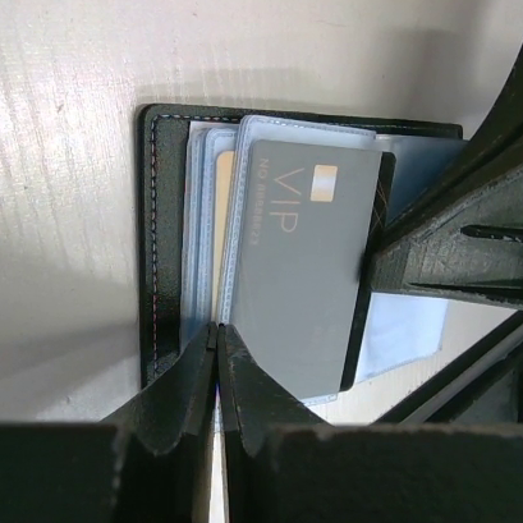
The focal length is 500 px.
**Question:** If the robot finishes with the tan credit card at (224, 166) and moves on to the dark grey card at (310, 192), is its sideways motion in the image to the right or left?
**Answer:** right

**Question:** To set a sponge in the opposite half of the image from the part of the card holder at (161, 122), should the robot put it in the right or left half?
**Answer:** right

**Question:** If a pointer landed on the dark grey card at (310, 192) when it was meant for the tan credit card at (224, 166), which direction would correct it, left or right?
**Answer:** left

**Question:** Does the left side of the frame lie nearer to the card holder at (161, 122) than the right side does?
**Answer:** yes

